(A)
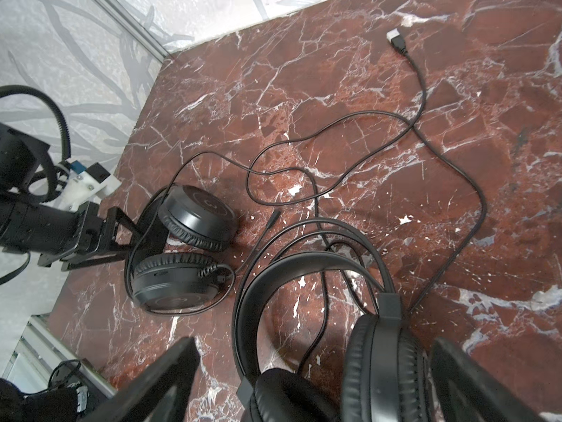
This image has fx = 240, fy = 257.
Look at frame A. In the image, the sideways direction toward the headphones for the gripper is right.
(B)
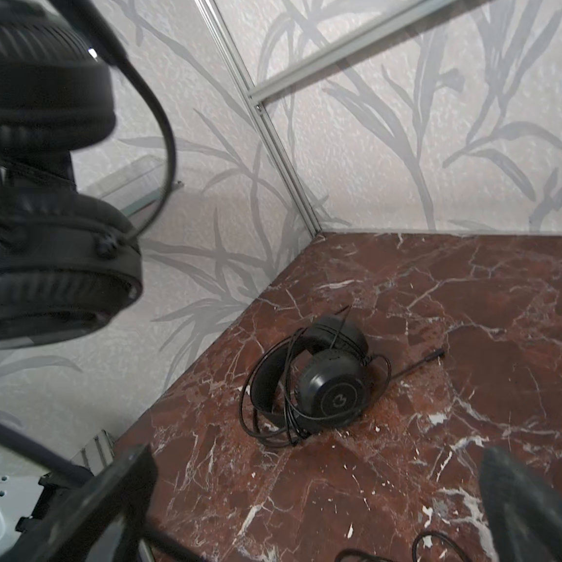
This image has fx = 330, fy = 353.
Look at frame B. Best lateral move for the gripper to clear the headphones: right.
